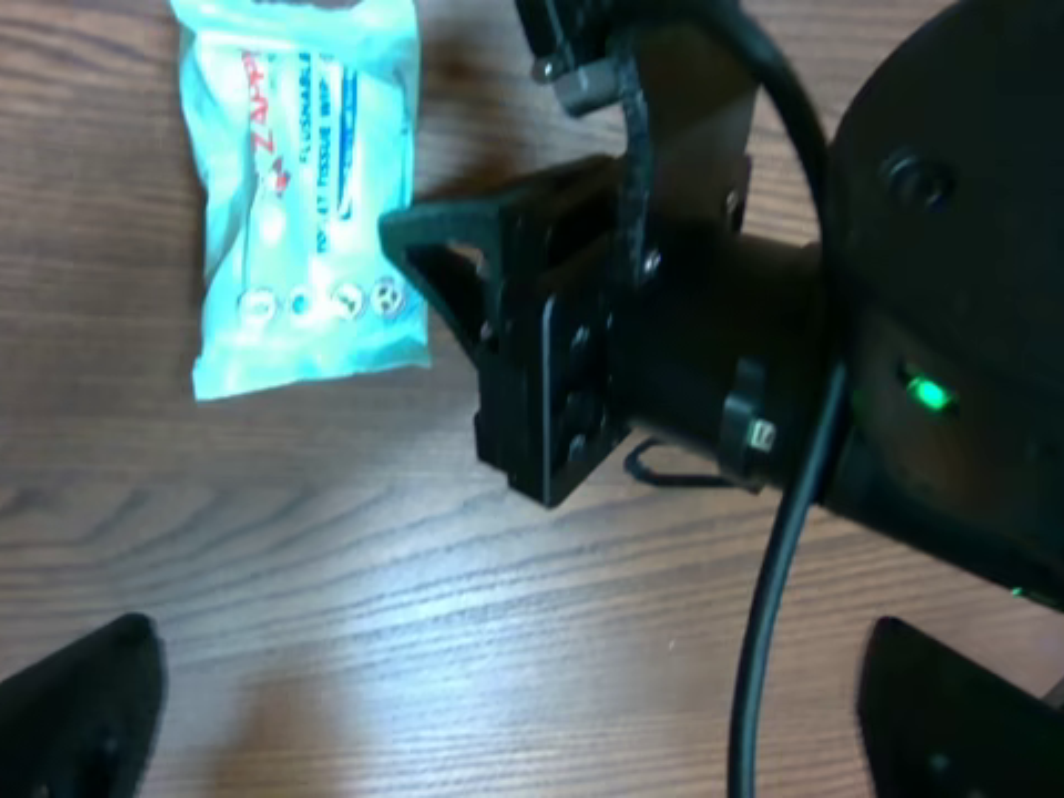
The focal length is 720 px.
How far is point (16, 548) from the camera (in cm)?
26.4
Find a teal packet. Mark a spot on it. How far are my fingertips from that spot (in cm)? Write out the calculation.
Where the fingertips would meet: pixel (495, 656), depth: about 9.5 cm
Teal packet: pixel (300, 69), depth: about 21.9 cm
Ahead = object depth - fingertip depth = 21.9 - 9.5 = 12.4 cm
Right of the fingertips: about -6.1 cm
Down from the fingertips: about -13.5 cm
Straight-line distance = sqrt(ahead^2 + right^2 + down^2) = sqrt(12.4^2 + (-6.1)^2 + (-13.5)^2) = 19.3 cm
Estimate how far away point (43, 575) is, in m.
0.268
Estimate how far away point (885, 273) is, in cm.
8.0
